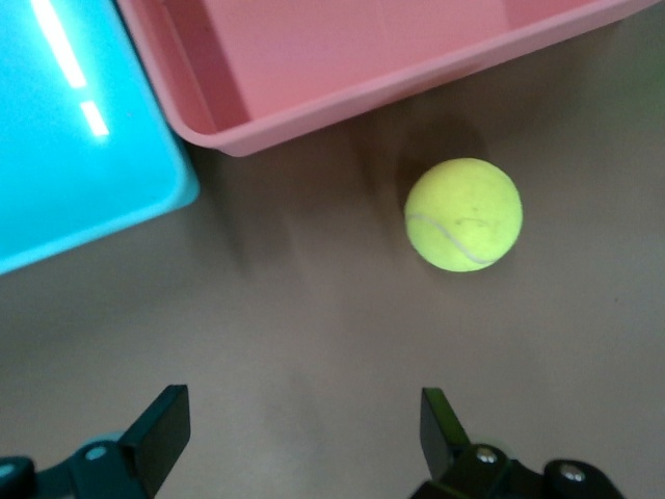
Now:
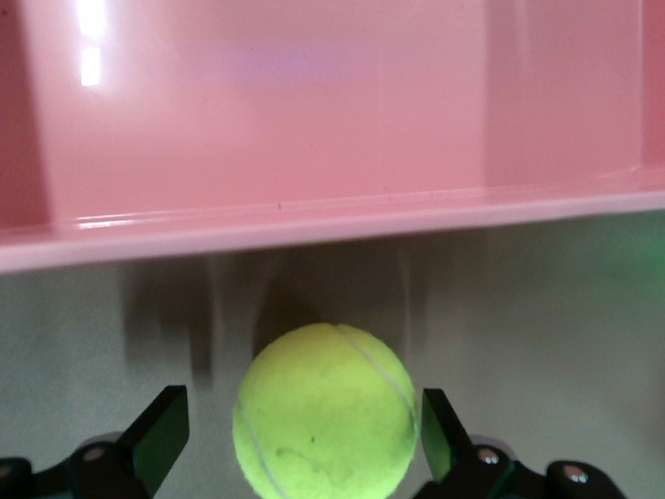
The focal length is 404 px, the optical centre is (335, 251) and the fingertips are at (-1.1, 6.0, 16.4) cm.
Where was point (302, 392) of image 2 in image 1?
[460, 187]
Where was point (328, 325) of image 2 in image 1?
[453, 159]
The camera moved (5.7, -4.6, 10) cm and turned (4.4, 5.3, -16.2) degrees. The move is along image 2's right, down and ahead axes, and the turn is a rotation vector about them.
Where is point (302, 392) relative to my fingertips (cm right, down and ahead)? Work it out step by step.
In image 1: (460, 187)
Lens distortion: small
With the camera's turn undone = (460, 187) rotated by (-4.4, -5.3, 16.2) degrees = (428, 250)
Shift in y = 250 - 392 = -142 px
Pixels from centre = 250 - 251 = -1 px
Depth = (focal length * move down - pixels from centre * move ahead) / shift = (404 * (-4.6) - (-1) * 10) / (-142) = (-1858.4 - (-10)) / (-142) = -1848.4 / (-142) = 13.0 cm
Right of the camera = (x - centre x) * depth / focal length = (302 - 335) * 13.0 / 404 = -1.1 cm
Down from the camera = (y - centre y) * depth / focal length = (392 - 251) * 13.0 / 404 = 4.5 cm
From the fingertips = (right, down, depth) - fingertips = (-1.1, 4.5, 13.0) - (-1.1, 6.0, 16.4) = (0.0, -1.5, -3.4) cm
Between the fingers? maybe
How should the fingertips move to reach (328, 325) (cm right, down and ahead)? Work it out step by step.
In image 1: (453, 159)
Lens distortion: small
With the camera's turn undone = (453, 159) rotated by (-4.4, -5.3, 16.2) degrees = (429, 223)
Shift in y = 223 - 325 = -102 px
Pixels from centre = 223 - 251 = -28 px
Depth = (focal length * move down - pixels from centre * move ahead) / shift = (404 * (-4.6) - (-28) * 10) / (-102) = (-1858.4 - (-280)) / (-102) = -1578.4 / (-102) = 15.5 cm
Right of the camera = (x - centre x) * depth / focal length = (328 - 335) * 15.5 / 404 = -0.3 cm
Down from the camera = (y - centre y) * depth / focal length = (325 - 251) * 15.5 / 404 = 2.8 cm
From the fingertips = (right, down, depth) - fingertips = (-0.3, 2.8, 15.5) - (-1.1, 6.0, 16.4) = (0.8, -3.2, -0.9) cm
Between the fingers? no
